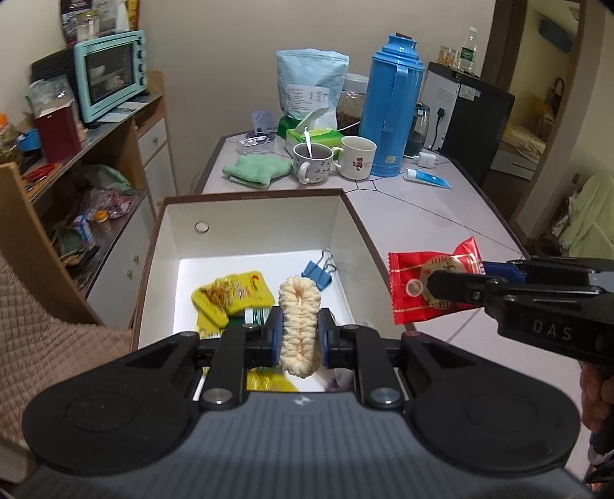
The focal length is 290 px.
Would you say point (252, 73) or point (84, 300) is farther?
point (252, 73)

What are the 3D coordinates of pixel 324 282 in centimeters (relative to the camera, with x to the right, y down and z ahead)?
(3.1, 5.4, 40.3)

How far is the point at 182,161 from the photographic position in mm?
1331

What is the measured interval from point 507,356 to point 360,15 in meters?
1.262

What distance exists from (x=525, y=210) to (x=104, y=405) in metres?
2.568

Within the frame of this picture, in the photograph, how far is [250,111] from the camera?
118.7cm

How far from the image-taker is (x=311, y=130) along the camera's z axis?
2.202ft

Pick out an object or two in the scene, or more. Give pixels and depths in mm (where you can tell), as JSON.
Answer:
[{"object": "cream knitted scrunchie", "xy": [299, 319], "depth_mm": 139}, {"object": "tube", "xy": [428, 179], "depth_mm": 676}, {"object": "green cloth", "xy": [257, 171], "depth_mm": 587}, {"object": "teal oven", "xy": [111, 73], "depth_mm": 759}, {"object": "blue binder clip", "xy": [317, 273]}, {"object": "blue thermos", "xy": [393, 108], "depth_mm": 560}]

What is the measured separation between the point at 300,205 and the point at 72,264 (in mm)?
720

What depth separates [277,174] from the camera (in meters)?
0.599

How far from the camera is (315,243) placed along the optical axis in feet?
1.471

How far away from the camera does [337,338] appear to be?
105mm

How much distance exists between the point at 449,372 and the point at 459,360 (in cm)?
1.2

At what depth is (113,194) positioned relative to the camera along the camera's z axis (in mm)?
891

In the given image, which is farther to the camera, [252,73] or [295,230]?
[252,73]

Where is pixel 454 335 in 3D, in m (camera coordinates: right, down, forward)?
(0.225, 0.135, 0.365)

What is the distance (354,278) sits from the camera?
0.363m

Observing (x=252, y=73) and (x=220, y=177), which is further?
(x=252, y=73)
